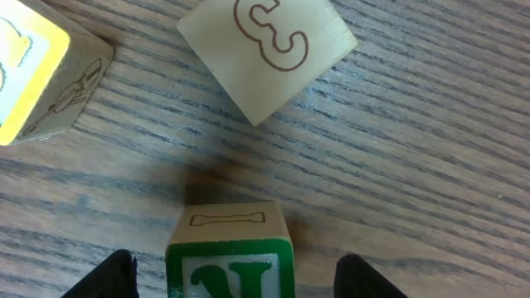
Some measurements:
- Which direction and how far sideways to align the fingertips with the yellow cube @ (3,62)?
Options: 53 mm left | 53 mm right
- 53 mm left
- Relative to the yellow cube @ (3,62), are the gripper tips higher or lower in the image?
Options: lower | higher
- lower
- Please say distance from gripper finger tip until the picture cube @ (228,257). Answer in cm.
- 1.1 cm.
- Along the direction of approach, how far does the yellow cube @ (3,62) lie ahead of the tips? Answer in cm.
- 1.3 cm.
